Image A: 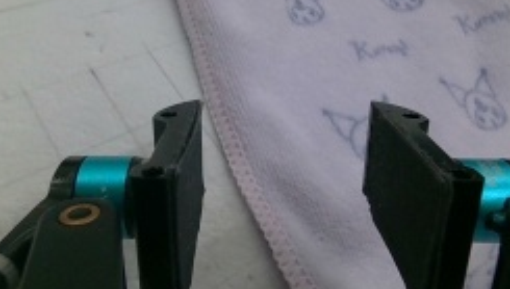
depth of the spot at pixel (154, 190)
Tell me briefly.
Maybe 7.1 centimetres.

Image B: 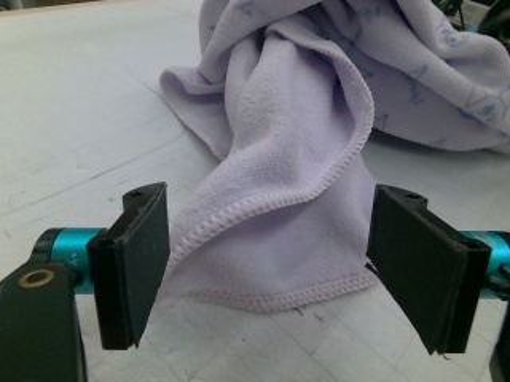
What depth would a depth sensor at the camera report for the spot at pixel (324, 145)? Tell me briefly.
The depth is 14.8 centimetres.

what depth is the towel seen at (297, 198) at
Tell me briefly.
Looks like 12.9 centimetres.

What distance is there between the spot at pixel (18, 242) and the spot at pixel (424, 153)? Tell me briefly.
Estimated: 24.1 centimetres.

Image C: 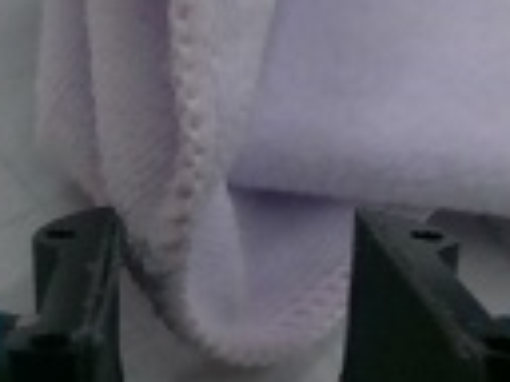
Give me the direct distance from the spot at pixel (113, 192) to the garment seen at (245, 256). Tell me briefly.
Looks like 2.3 centimetres.

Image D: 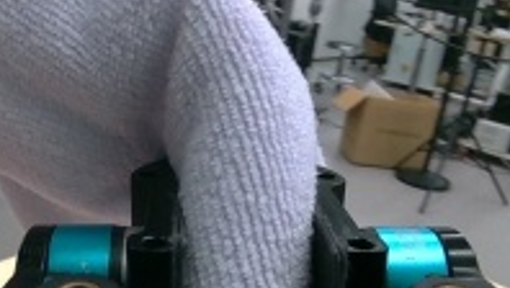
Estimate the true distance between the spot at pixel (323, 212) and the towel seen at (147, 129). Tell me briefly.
Somewhere around 3.3 centimetres.

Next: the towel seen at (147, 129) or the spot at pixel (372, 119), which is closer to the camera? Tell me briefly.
The towel seen at (147, 129) is nearer.

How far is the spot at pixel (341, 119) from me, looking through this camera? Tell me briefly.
It's 373.5 centimetres away.

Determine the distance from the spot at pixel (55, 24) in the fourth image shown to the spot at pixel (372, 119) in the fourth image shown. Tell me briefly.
Roughly 297.9 centimetres in a straight line.

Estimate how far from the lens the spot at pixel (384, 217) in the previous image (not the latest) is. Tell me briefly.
The depth is 9.8 centimetres.

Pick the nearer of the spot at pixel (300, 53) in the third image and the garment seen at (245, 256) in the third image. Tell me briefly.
The garment seen at (245, 256) in the third image, by the look of it.

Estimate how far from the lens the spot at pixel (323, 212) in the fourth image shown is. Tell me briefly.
About 8.9 centimetres.

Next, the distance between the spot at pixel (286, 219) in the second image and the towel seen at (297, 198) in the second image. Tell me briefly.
roughly 1.2 centimetres

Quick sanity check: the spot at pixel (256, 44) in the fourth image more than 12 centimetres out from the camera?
nope

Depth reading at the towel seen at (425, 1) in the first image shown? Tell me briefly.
About 19.9 centimetres.

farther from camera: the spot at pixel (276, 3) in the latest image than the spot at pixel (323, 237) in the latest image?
yep

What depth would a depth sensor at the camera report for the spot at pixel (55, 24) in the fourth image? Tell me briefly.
9.0 centimetres or so.

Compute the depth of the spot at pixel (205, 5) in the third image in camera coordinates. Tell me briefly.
That's 8.4 centimetres.

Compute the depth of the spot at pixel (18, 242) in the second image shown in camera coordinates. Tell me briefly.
It's roughly 13.5 centimetres from the lens.

